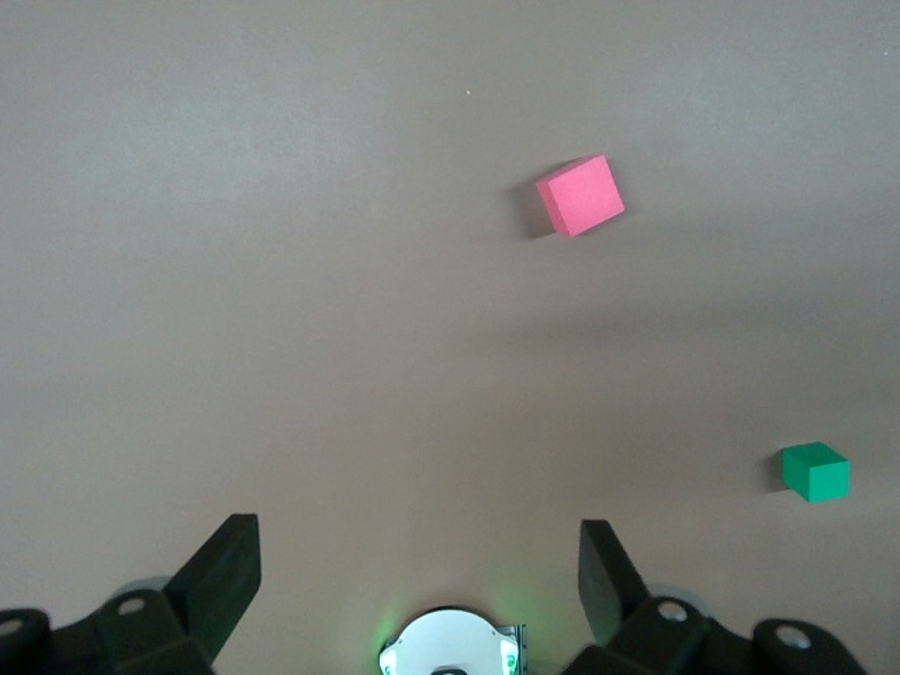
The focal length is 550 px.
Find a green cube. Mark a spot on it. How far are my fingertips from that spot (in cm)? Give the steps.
Where the fingertips would meet: pixel (420, 549), depth ≈ 16.4 cm
Green cube: pixel (813, 470), depth ≈ 63.9 cm
Ahead = object depth - fingertip depth = 63.9 - 16.4 = 47.5 cm
Right of the fingertips ≈ 43.5 cm
Down from the fingertips ≈ 8.8 cm
Straight-line distance = √(ahead² + right² + down²) = √(47.5² + 43.5² + 8.8²) = 65.0 cm
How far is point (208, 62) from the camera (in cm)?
53.2
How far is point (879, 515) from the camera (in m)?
0.723
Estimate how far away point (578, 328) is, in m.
0.628
